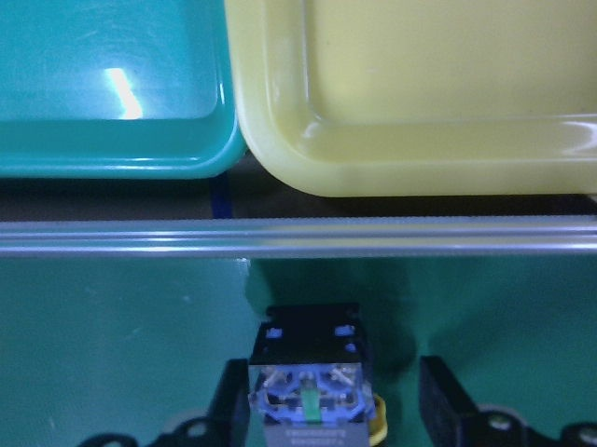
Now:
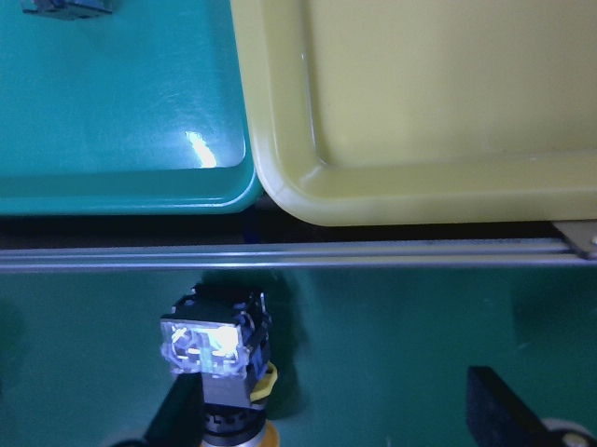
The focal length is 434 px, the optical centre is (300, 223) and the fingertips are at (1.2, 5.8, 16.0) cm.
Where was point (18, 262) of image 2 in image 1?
out of view
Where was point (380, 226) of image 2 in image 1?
[388, 198]
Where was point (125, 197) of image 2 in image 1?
[56, 155]
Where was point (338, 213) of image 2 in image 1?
[341, 181]
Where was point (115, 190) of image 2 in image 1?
[40, 145]
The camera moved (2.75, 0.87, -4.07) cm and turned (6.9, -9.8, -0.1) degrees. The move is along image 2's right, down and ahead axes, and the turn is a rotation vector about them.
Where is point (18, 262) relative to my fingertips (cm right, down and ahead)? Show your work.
In image 1: out of view, so can't triangulate
Estimated depth: about 22.3 cm
Right of the camera = (x - centre x) * depth / focal length = (18 - 300) * 22.3 / 434 = -14.5 cm
Down from the camera = (y - centre y) * depth / focal length = (262 - 223) * 22.3 / 434 = 2.0 cm
Offset = (right, down, depth) - fingertips = (-14.5, 2.0, 22.3) - (1.2, 5.8, 16.0) = (-15.7, -3.8, 6.3) cm
Between the fingers? no
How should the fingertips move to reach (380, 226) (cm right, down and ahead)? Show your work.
In image 1: (388, 198)
Lens distortion: small
Corrected for the turn = (388, 198) rotated by (-6.9, 9.8, 0.1) degrees = (469, 251)
Disparity in x = 469 - 380 = 89 px
Pixels from centre = 469 - 300 = 169 px
Depth = (focal length * move right - pixels from centre * move ahead) / disparity = (434 * 2.75 - 169 * (-4.07)) / 89 = (1193.5 - (-687.83)) / 89 = 1881.33 / 89 = 21.1 cm
Right of the camera = (x - centre x) * depth / focal length = (380 - 300) * 21.1 / 434 = 3.9 cm
Down from the camera = (y - centre y) * depth / focal length = (226 - 223) * 21.1 / 434 = 0.1 cm
Offset = (right, down, depth) - fingertips = (3.9, 0.1, 21.1) - (1.2, 5.8, 16.0) = (2.7, -5.7, 5.1) cm
Between the fingers? no
